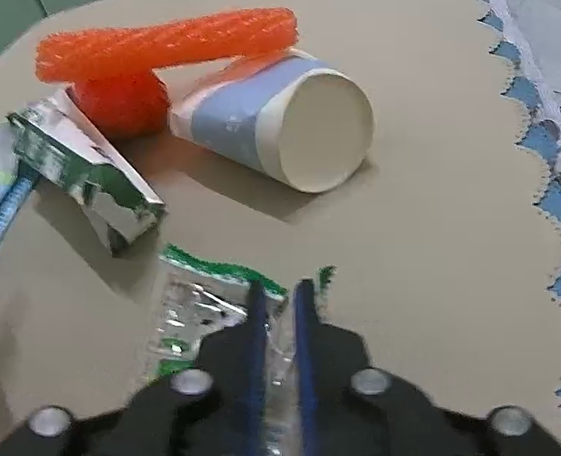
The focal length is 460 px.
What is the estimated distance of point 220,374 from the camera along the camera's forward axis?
8.8 centimetres

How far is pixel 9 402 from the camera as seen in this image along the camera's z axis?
0.532ft

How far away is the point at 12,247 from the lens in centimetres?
22.5

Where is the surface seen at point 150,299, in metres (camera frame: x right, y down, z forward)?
(-0.054, 0.030, 0.183)

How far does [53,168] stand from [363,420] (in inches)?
6.85

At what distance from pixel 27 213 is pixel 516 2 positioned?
1.52 m

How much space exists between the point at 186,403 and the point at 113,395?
100 millimetres

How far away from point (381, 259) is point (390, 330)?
2.9cm

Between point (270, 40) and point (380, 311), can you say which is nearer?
point (380, 311)

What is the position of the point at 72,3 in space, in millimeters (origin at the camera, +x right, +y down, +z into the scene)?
(-749, -786, 1355)

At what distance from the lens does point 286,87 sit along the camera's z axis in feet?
0.56

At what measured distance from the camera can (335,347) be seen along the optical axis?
0.10 metres

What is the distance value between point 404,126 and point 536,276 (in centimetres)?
9.8

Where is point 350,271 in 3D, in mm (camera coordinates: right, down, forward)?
(26, 16, 167)

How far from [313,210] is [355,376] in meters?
0.11

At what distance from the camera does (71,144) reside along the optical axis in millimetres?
185

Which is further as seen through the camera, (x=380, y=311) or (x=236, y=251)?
(x=236, y=251)

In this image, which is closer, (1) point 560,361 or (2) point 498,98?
(1) point 560,361

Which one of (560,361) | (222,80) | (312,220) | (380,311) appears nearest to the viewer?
(560,361)

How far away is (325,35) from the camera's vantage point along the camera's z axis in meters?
0.28

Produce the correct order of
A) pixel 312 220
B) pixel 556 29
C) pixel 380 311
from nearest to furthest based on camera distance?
1. pixel 380 311
2. pixel 312 220
3. pixel 556 29

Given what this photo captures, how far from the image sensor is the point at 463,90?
210mm

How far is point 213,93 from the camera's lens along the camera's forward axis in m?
0.20
